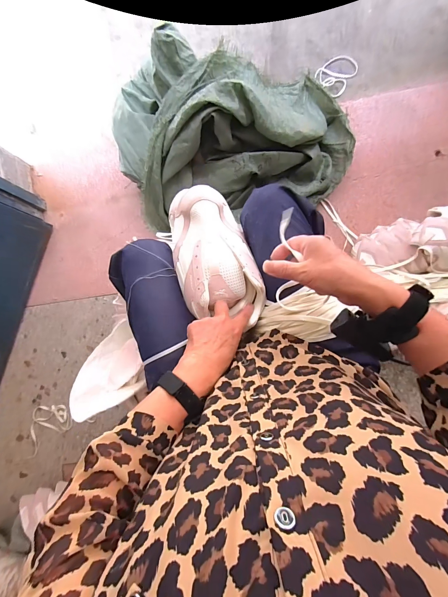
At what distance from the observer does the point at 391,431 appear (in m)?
0.21

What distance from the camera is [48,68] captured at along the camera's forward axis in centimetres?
110.5

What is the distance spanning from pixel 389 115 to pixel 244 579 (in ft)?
3.84

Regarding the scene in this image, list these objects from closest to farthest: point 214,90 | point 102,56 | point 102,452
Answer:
1. point 102,452
2. point 214,90
3. point 102,56

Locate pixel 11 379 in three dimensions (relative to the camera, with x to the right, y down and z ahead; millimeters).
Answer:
(-736, 281, 952)

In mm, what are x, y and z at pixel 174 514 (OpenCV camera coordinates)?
(-34, 148, 188)

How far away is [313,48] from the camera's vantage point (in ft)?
3.08

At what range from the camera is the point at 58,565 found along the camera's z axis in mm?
204

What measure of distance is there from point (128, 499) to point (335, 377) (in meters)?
0.24

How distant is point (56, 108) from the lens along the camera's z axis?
105.0 cm

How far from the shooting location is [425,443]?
0.20m

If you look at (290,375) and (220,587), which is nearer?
(220,587)

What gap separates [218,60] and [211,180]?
0.30m

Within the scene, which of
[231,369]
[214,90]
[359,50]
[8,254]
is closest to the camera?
[231,369]

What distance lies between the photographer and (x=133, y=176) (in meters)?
0.80

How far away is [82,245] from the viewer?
0.97 m

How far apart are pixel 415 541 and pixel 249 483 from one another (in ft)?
0.32

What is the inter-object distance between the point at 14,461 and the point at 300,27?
5.896ft

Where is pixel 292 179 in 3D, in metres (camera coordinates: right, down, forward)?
(0.210, -0.363, 0.841)

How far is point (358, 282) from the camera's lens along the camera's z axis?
11.00 inches

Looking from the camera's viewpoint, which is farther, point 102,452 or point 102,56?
point 102,56

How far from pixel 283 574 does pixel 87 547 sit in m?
0.17
